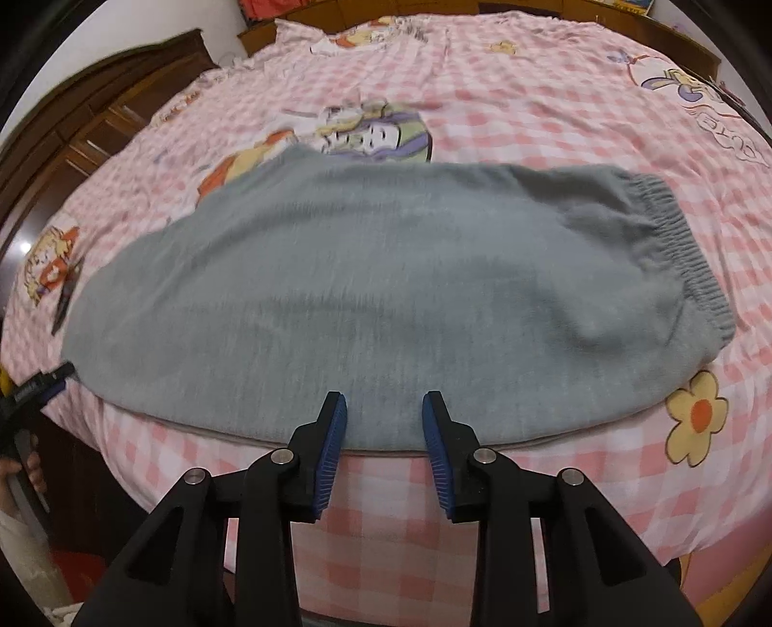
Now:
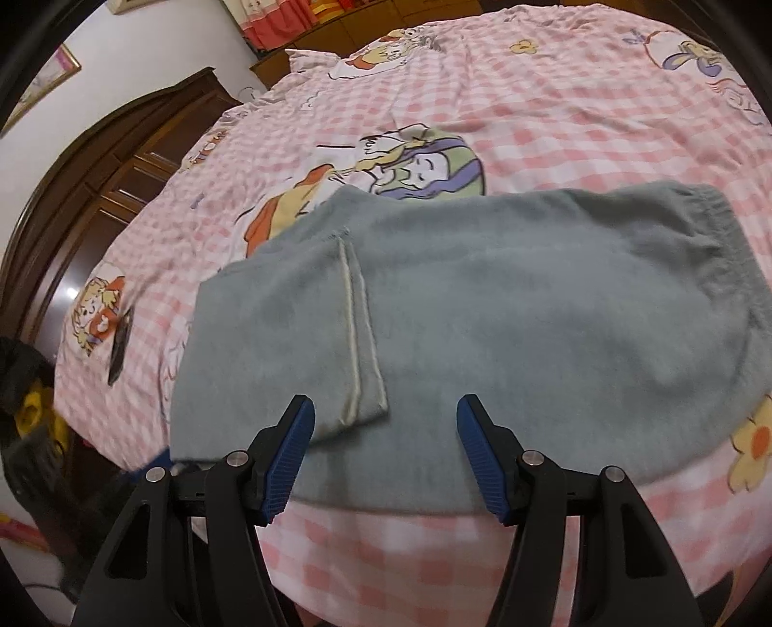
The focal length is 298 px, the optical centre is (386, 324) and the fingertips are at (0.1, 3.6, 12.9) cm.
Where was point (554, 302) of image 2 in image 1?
[480, 257]
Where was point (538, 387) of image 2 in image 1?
[457, 328]
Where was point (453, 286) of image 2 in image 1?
[383, 235]
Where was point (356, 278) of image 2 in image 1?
[292, 222]
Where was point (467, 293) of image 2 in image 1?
[395, 241]
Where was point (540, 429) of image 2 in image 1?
[457, 368]
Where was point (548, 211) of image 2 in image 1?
[486, 182]
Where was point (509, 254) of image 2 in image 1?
[441, 213]
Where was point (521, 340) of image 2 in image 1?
[443, 285]
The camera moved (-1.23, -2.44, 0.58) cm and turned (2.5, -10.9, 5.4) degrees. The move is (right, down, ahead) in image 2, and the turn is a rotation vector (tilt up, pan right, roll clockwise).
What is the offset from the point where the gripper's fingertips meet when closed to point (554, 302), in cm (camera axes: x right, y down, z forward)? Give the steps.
In image 1: (480, 257)
Lens distortion: large, but it mostly cancels out here
Without the rotation = (480, 257) rotated by (-2.5, 10.9, -5.4) degrees = (539, 254)
Shift in y = 254 - 302 = -48 px
Pixels from centre = 254 - 324 = -70 px
Depth = (focal length * move down - pixels from centre * move ahead) / shift = (298 * (-2.44) - (-70) * 0.58) / (-48) = (-727.12 - (-40.6)) / (-48) = -686.52 / (-48) = 14.3 cm
Right of the camera ~ 9.1 cm
Down from the camera ~ -1.2 cm
From the fingertips = (right, down, depth) - fingertips = (9.1, -1.2, 14.3) - (0.1, 3.6, 12.9) = (9.0, -4.8, 1.4) cm
Between the fingers? no
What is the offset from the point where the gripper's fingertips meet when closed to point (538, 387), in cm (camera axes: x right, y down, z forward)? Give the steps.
In image 1: (457, 328)
Lens distortion: too large to triangulate
Depth ~ 12.3 cm
Right of the camera ~ 7.1 cm
Down from the camera ~ 2.9 cm
From the fingertips = (right, down, depth) - fingertips = (7.1, 2.9, 12.3) - (0.1, 3.6, 12.9) = (7.0, -0.7, -0.6) cm
Between the fingers? no
